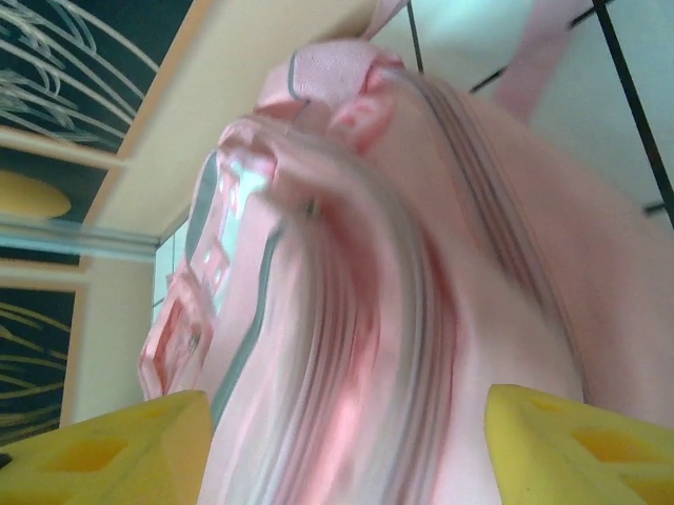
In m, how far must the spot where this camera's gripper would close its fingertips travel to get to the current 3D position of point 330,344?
0.053

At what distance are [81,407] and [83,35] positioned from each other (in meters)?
0.565

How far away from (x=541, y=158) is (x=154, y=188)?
0.544 metres

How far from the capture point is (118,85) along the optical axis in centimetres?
40.0

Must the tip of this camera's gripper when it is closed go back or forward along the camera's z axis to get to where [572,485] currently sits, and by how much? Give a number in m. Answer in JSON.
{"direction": "back", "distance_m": 0.034}

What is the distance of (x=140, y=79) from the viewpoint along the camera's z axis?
1.293 feet

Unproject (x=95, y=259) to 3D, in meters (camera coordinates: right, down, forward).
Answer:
(-0.428, 0.004, 0.732)

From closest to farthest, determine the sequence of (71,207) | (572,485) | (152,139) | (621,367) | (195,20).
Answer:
(572,485), (621,367), (195,20), (152,139), (71,207)

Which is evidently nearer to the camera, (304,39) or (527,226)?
(527,226)

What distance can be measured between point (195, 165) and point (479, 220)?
0.454 m

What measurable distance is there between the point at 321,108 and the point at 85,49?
247 mm

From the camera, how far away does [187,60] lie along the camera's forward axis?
0.373 m

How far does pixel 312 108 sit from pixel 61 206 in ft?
1.804

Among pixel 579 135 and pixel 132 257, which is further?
pixel 132 257

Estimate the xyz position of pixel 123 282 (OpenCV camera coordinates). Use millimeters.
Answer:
(-385, 46, 748)

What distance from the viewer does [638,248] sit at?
0.164m

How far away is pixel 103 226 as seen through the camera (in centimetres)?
71.3

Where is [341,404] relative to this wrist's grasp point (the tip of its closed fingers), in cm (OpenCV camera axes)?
(0.0, 1.6, 5.0)

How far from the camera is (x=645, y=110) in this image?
170 mm

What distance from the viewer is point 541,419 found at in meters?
0.072

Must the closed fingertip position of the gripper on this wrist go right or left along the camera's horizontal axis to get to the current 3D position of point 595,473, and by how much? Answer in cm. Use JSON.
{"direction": "right", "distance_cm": 3.4}

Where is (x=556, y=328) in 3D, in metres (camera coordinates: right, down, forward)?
(0.083, 0.027, 0.157)

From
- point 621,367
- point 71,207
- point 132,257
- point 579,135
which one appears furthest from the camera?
point 132,257

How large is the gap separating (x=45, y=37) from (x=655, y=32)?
42.1cm

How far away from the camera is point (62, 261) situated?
2.301 ft

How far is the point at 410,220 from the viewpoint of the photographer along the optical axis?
157 mm

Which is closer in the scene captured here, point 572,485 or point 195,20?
point 572,485
